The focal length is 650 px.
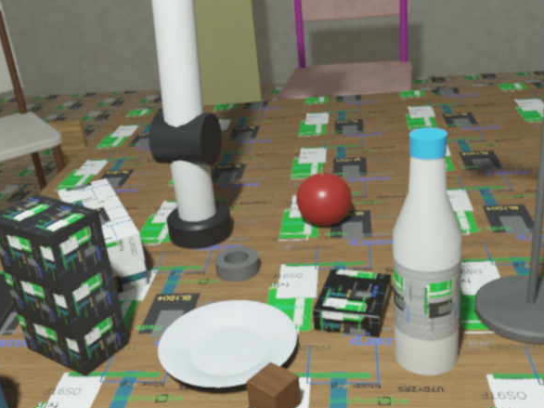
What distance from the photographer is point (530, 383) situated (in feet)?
1.97

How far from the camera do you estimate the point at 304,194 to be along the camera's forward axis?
0.89 meters

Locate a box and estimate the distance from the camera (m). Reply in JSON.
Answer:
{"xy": [60, 281], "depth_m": 0.612}

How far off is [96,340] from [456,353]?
36.1cm

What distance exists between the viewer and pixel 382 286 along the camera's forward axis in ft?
2.35

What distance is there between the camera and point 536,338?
25.30 inches

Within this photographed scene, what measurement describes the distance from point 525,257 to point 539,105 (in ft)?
1.99

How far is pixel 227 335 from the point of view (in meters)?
0.70

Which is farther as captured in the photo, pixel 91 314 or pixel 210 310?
pixel 210 310

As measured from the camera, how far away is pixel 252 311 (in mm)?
718

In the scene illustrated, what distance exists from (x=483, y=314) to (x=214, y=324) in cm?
28.4

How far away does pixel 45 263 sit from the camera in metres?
0.61

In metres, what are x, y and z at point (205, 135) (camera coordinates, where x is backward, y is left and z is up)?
(-0.837, 0.086, 0.089)

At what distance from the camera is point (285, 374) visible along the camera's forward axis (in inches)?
23.10

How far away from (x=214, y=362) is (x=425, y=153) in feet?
0.98

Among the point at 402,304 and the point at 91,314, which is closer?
the point at 402,304

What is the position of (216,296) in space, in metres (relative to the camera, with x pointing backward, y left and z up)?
(-0.776, 0.067, -0.112)
